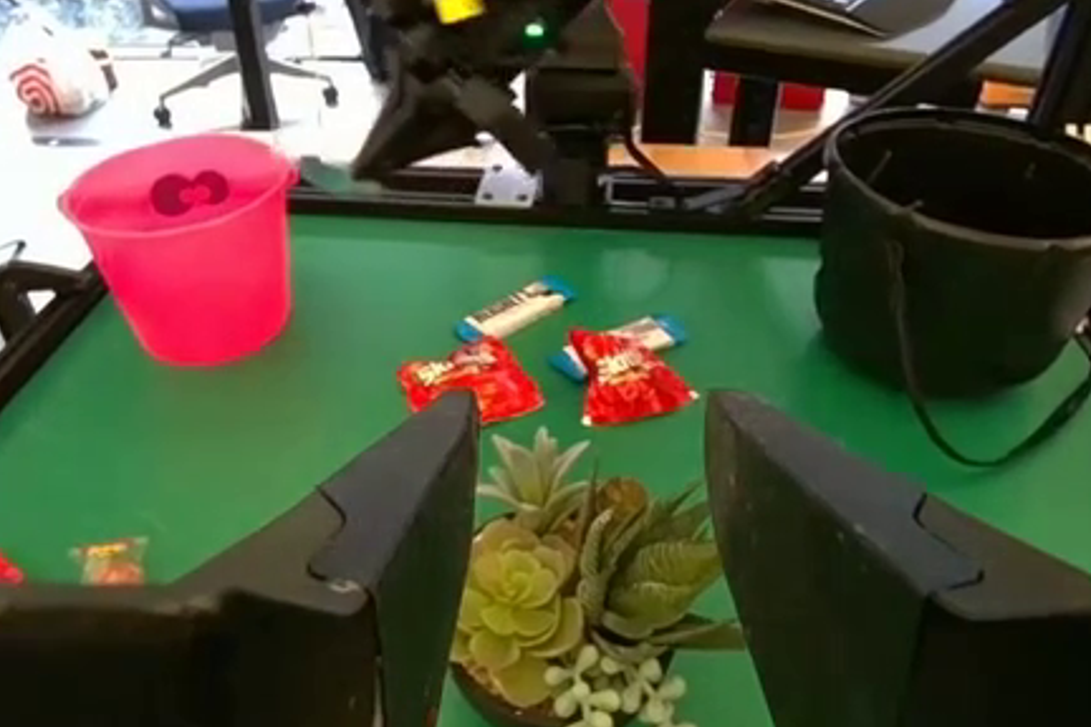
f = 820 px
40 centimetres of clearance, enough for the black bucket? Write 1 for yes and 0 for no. 1
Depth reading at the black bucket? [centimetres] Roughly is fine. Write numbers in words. Fifty-seven centimetres
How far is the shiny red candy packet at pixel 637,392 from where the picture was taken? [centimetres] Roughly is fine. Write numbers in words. Fifty-two centimetres
